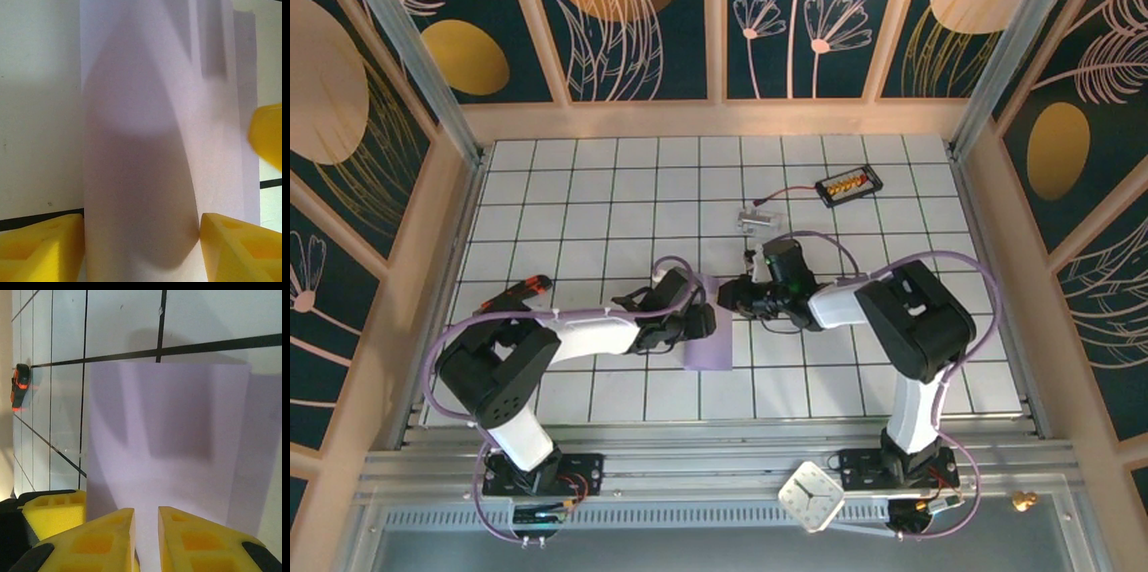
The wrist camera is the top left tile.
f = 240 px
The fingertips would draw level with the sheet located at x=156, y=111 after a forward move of 2.4cm.
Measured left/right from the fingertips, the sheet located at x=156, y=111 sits 0.6cm right.
